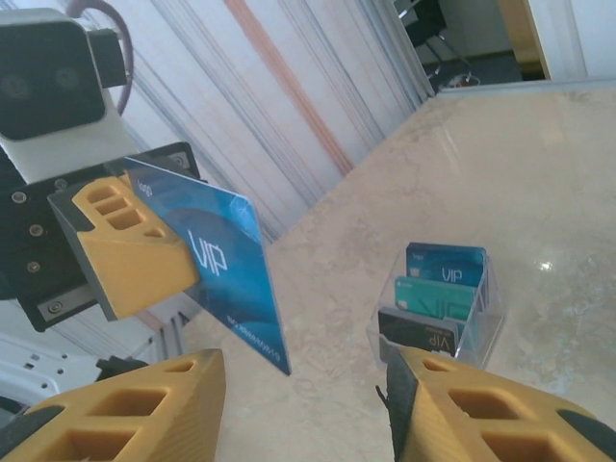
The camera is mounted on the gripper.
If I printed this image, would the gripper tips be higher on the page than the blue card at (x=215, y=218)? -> No.
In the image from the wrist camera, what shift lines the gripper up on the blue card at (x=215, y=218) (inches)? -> I'd say 1.0 inches left and 1.1 inches up.
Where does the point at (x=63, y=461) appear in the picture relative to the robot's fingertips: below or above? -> In the picture, the point at (x=63, y=461) is below the robot's fingertips.
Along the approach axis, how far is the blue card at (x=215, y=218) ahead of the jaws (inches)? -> About 0.9 inches, forward only.
